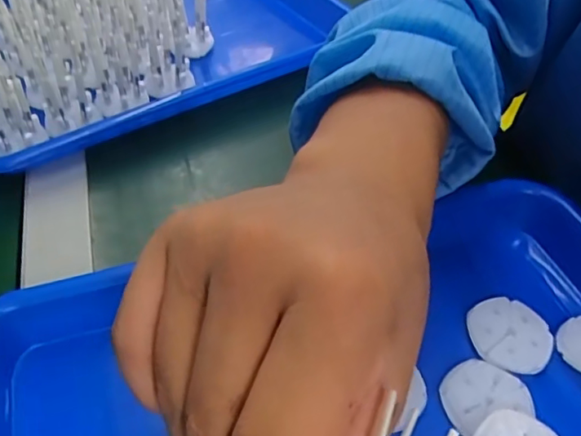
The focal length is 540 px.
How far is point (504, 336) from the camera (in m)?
0.26
